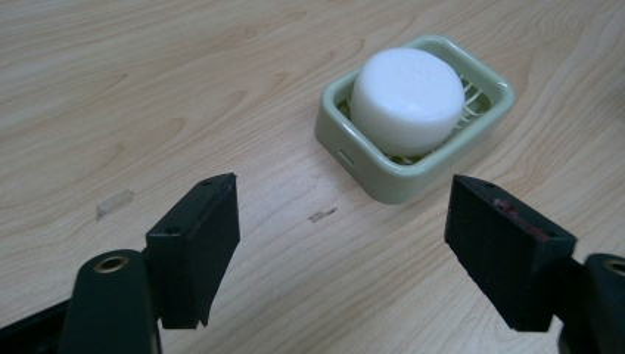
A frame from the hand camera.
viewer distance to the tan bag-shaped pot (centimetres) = not in frame
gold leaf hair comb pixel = not in frame
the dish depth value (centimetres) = 19.4
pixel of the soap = column 406, row 101
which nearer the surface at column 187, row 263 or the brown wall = brown wall not visible
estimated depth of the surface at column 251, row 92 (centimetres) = 24.2
